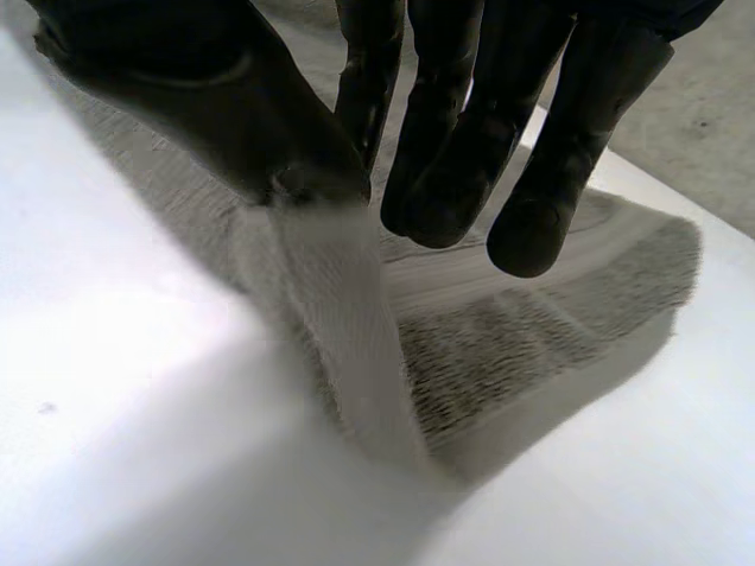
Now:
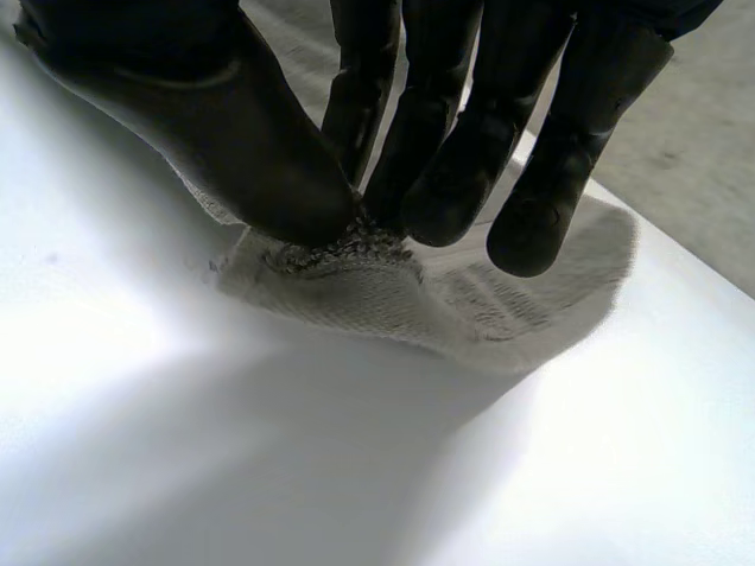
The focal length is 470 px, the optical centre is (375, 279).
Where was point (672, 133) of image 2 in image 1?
[706, 99]
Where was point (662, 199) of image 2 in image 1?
[699, 172]
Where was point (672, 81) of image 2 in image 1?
[703, 41]
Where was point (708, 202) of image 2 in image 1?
[751, 171]
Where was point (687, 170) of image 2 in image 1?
[726, 138]
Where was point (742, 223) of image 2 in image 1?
out of view
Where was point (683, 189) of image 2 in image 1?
[721, 159]
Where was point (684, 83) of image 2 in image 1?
[717, 42]
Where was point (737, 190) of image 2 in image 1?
out of view
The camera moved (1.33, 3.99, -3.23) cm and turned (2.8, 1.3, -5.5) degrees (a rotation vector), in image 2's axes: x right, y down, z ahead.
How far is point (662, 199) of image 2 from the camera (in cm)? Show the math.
In image 1: (699, 172)
Lens distortion: small
With the camera's turn undone = (699, 172) rotated by (-2.8, -1.3, 5.5) degrees = (688, 227)
Parallax in y = 227 − 199 = 28 px
Pixels from centre = 227 − 279 = -52 px
Depth = (focal length × move down − pixels from centre × move ahead) ÷ parallax = (470 × 3.99 − (-52) × (-3.23)) ÷ 28 = (1875.3 − 167.96) ÷ 28 = 1707.34 ÷ 28 = 61.0 cm
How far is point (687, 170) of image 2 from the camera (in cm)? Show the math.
In image 1: (726, 138)
Lens distortion: small
With the camera's turn undone = (726, 138) rotated by (-2.8, -1.3, 5.5) degrees = (716, 197)
Parallax in x = 716 − 687 = 29 px
Pixels from centre = 716 − 375 = 341 px
Depth = (focal length × move right − pixels from centre × move ahead) ÷ parallax = (470 × 1.33 − 341 × (-3.23)) ÷ 29 = (625.1 − (-1101.43)) ÷ 29 = 1726.53 ÷ 29 = 59.5 cm
